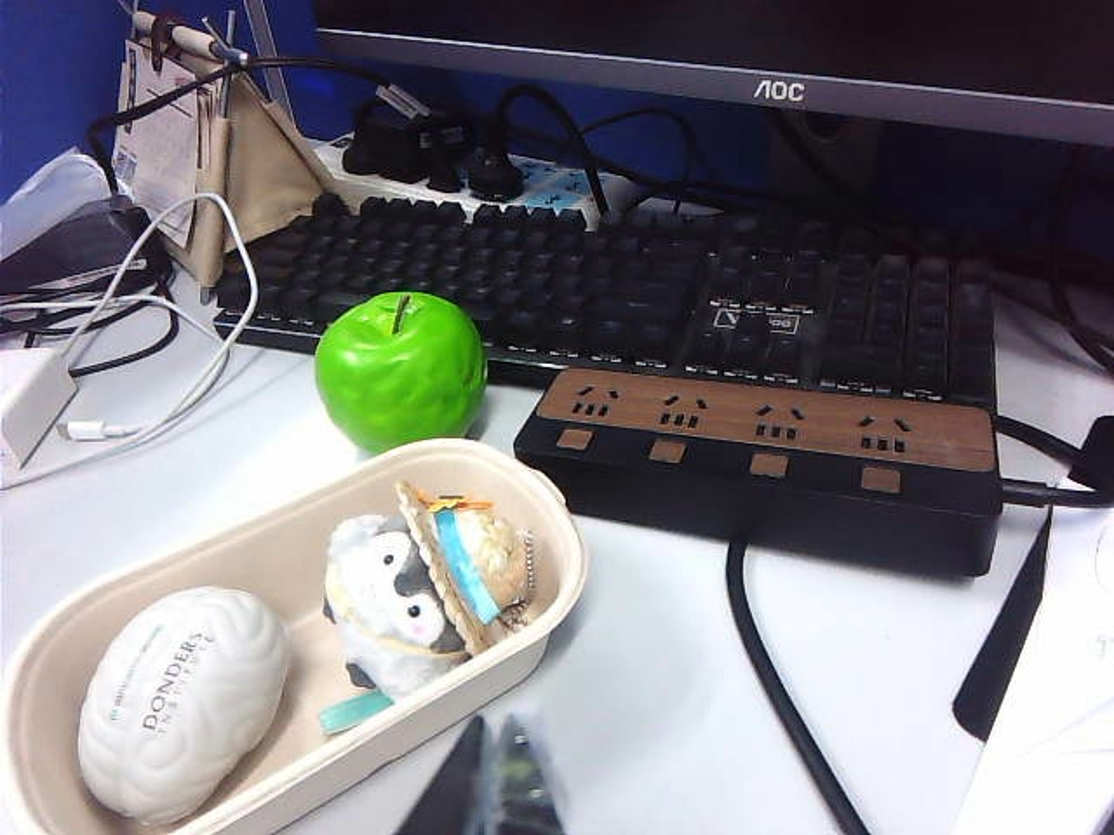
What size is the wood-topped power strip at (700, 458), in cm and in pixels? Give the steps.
Physical size ≈ 19.3 cm
Edges: (519, 436), (1000, 496)
Size in the image = √((1000 - 519)² + (496 - 436)²) = 485 px
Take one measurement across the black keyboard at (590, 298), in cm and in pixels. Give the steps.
Physical size ≈ 40.4 cm
Edges: (259, 282), (993, 318)
Size in the image = √((993 - 259)² + (318 - 282)²) = 735 px
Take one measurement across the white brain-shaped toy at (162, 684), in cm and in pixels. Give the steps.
Physical size ≈ 5.6 cm
Edges: (113, 639), (240, 756)
Size in the image = √((240 - 113)² + (756 - 639)²) = 173 px
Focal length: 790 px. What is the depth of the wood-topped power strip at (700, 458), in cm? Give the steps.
Depth = focal length · physical size / size in the image = 790 · 19.3 / 485 = 31.4 cm
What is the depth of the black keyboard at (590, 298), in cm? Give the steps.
Depth = focal length · physical size / size in the image = 790 · 40.4 / 735 = 43.4 cm
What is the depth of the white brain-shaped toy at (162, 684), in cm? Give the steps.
Depth = focal length · physical size / size in the image = 790 · 5.6 / 173 = 25.6 cm
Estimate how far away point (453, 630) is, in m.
0.266
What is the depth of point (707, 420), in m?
0.351
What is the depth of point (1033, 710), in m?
0.269
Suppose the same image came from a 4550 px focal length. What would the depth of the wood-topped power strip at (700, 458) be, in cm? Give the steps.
Depth = focal length · physical size / size in the image = 4550 · 19.3 / 485 = 181.1 cm
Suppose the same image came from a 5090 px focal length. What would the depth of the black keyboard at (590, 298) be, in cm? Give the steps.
Depth = focal length · physical size / size in the image = 5090 · 40.4 / 735 = 279.8 cm
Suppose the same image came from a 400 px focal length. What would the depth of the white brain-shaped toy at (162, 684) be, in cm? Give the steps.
Depth = focal length · physical size / size in the image = 400 · 5.6 / 173 = 12.9 cm
